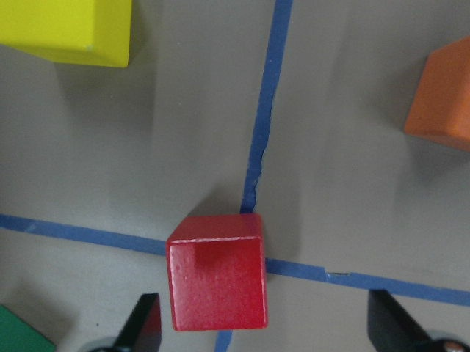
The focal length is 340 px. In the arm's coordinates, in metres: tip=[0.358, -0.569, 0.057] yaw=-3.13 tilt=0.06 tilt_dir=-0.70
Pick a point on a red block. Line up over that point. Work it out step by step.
Red block: at (214, 252)
Going straight down, the gripper lands at: (261, 289)
Gap right in the image ≈ -0.023 m
Gap up in the image ≈ 0.020 m
Image right, in the arm's axes = (cos(yaw), sin(yaw)) = (cos(-3.13), sin(-3.13)) = (-1.000, -0.012)
Image up, in the arm's axes = (-sin(yaw), cos(yaw)) = (0.012, -1.000)
Move = gap right × image right + gap up × image up = -0.023 × (-1.000, -0.012) + 0.020 × (0.012, -1.000) = (0.023, -0.020) m
Target = tip + move = (0.358, -0.569) + (0.023, -0.020) = (0.381, -0.589) m
Length of the move = √(0.023² + (-0.020)²) = 0.030 m
Lined up to begin with (within 0.02 m)? 0.030 ≥ 0.02, so no
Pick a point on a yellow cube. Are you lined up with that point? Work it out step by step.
Yellow cube: at (87, 32)
Going straight down, the gripper lands at: (261, 289)
Gap right in the image ≈ -0.080 m
Gap up in the image ≈ 0.128 m
Image right, in the arm's axes = (cos(yaw), sin(yaw)) = (cos(-3.13), sin(-3.13)) = (-1.000, -0.012)
Image up, in the arm's axes = (-sin(yaw), cos(yaw)) = (0.012, -1.000)
Move = gap right × image right + gap up × image up = -0.080 × (-1.000, -0.012) + 0.128 × (0.012, -1.000) = (0.082, -0.127) m
Target = tip + move = (0.358, -0.569) + (0.082, -0.127) = (0.440, -0.696) m
Length of the move = √(0.082² + (-0.127)²) = 0.151 m
Lined up (within 0.02 m)? 0.151 ≥ 0.02, so no
